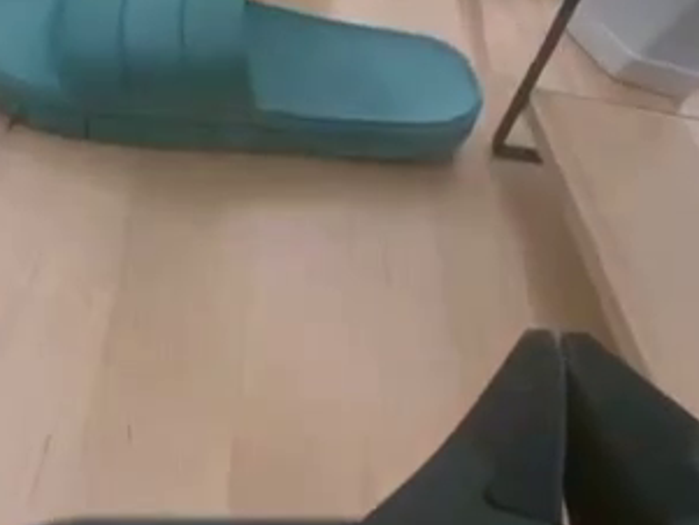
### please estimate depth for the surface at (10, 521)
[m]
Approximately 0.25m.

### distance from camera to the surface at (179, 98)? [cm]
The surface at (179, 98) sits about 35cm away.

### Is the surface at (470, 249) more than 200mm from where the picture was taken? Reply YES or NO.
YES

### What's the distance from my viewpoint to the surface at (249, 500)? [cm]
Somewhere near 27cm.

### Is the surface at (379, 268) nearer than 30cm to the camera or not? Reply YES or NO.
NO

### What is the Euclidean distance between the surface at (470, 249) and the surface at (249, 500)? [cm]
It comes to 17cm.

